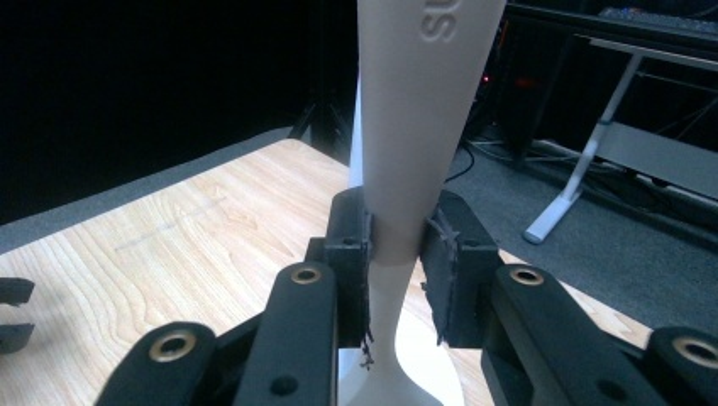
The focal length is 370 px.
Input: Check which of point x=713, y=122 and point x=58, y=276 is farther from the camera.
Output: point x=713, y=122
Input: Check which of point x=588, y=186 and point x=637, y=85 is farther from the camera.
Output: point x=588, y=186
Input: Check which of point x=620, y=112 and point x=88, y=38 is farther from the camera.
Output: point x=620, y=112
